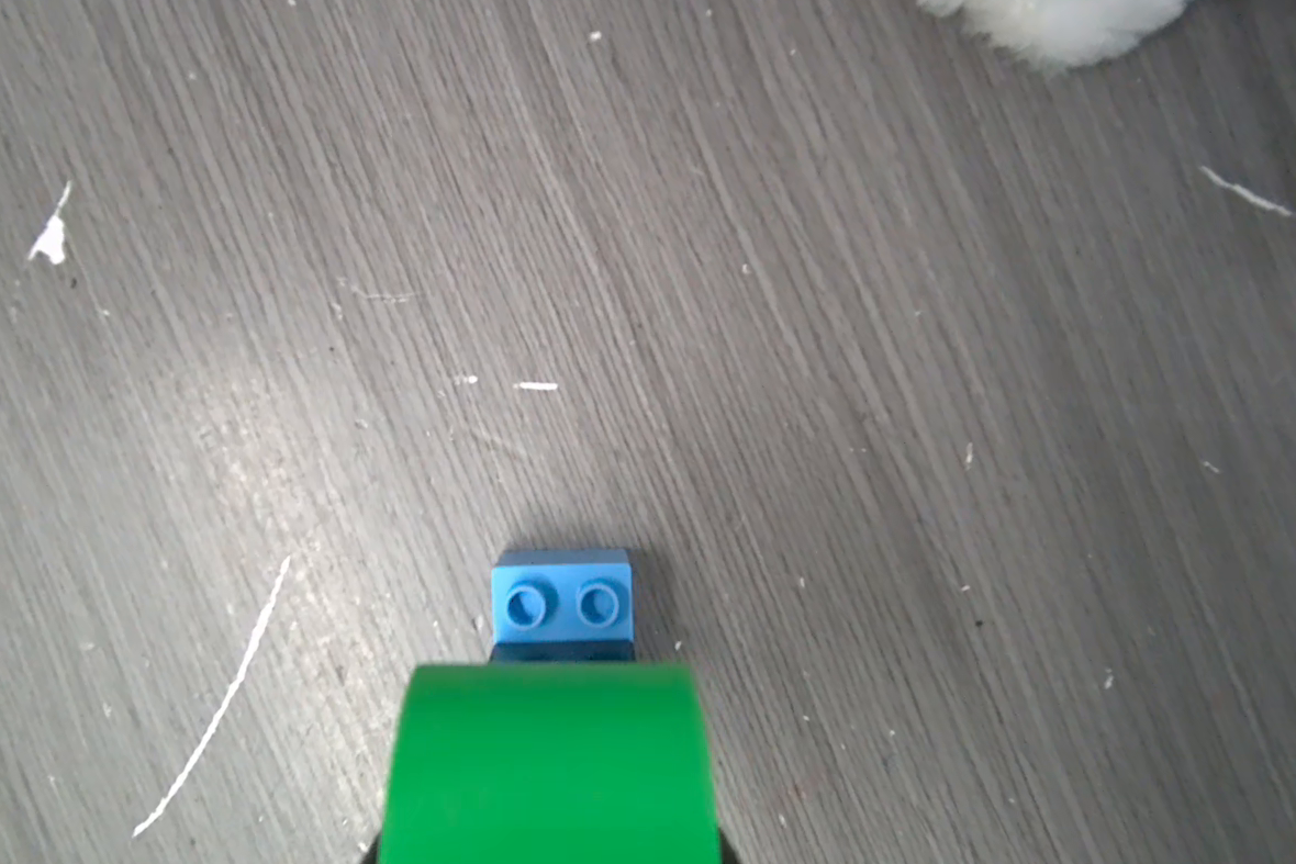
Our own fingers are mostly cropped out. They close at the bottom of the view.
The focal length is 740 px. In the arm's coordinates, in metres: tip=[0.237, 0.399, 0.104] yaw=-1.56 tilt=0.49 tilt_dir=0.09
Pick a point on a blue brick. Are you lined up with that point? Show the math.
Blue brick: at (563, 604)
Spot straight below the gripper: (568, 857)
Error right in the picture ≈ -0.005 m
Error up in the picture ≈ 0.017 m
Picture right, in the arm's axes = (cos(yaw), sin(yaw)) = (cos(-1.56), sin(-1.56)) = (0.011, -1.000)
Picture up, in the arm's axes = (-sin(yaw), cos(yaw)) = (1.000, 0.011)
Move = error right × picture right + error up × picture up = -0.005 × (0.011, -1.000) + 0.017 × (1.000, 0.011) = (0.017, 0.005) m
Goal = tip + move = (0.237, 0.399) + (0.017, 0.005) = (0.254, 0.404) m
Length of the move = √(0.017² + 0.005²) = 0.018 m
Lined up (within 0.02 m)? 0.018 < 0.02, so yes
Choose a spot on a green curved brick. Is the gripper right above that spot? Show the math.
Green curved brick: at (552, 800)
Spot straight below the gripper: (568, 857)
Error right in the picture ≈ -0.001 m
Error up in the picture ≈ 0.017 m
Picture right, in the arm's axes = (cos(yaw), sin(yaw)) = (cos(-1.56), sin(-1.56)) = (0.011, -1.000)
Picture up, in the arm's axes = (-sin(yaw), cos(yaw)) = (1.000, 0.011)
Move = error right × picture right + error up × picture up = -0.001 × (0.011, -1.000) + 0.017 × (1.000, 0.011) = (0.017, 0.001) m
Goal = tip + move = (0.237, 0.399) + (0.017, 0.001) = (0.254, 0.400) m
Length of the move = √(0.017² + 0.001²) = 0.017 m
Lined up (within 0.02 m)? 0.017 < 0.02, so yes
